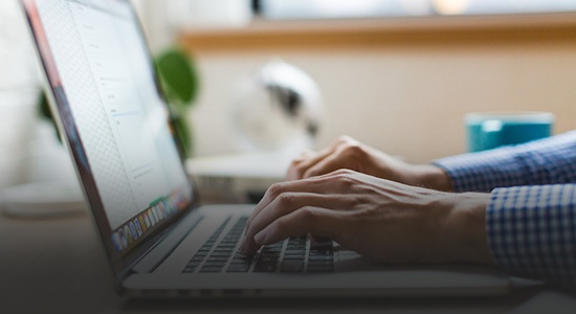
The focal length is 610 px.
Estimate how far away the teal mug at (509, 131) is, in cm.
99.7
